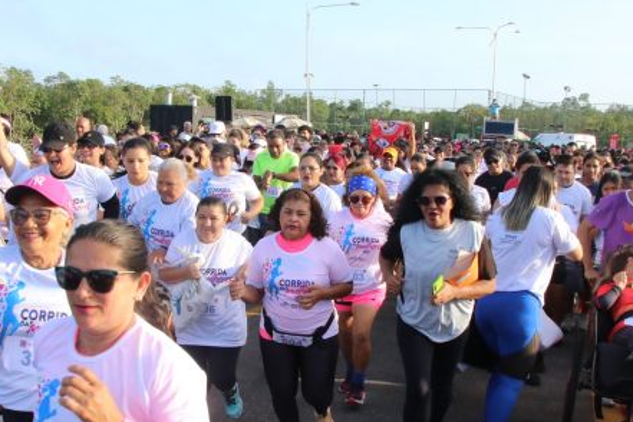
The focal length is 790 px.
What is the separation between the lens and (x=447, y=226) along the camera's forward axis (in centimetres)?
475

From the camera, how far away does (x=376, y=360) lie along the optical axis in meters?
7.36

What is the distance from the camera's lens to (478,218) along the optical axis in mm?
4900

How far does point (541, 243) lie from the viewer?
5.20 m

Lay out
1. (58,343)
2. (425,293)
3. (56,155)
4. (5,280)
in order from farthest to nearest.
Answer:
(56,155) → (425,293) → (5,280) → (58,343)

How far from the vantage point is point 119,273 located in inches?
85.7

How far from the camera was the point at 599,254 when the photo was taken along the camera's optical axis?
6.87 m

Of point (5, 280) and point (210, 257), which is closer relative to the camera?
point (5, 280)

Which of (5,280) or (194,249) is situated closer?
(5,280)

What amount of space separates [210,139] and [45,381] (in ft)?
36.2

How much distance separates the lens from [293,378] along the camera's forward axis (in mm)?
5011

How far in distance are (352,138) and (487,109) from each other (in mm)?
45655

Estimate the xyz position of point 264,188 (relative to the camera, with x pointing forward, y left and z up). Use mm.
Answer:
(10263, 678, 285)

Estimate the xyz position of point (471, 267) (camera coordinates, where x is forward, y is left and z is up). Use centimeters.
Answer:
(469, -92, -34)

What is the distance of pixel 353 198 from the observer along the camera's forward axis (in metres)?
6.19

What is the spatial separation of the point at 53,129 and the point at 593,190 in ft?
26.1

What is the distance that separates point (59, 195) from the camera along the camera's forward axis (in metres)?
3.19

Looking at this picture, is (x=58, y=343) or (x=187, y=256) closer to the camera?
(x=58, y=343)

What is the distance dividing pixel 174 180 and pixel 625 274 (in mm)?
3338

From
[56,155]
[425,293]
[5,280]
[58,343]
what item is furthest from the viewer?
[56,155]

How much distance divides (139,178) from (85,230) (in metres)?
5.01

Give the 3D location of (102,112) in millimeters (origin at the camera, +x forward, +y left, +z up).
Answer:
(45590, 12412, 5675)

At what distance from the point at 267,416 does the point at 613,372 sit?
245cm
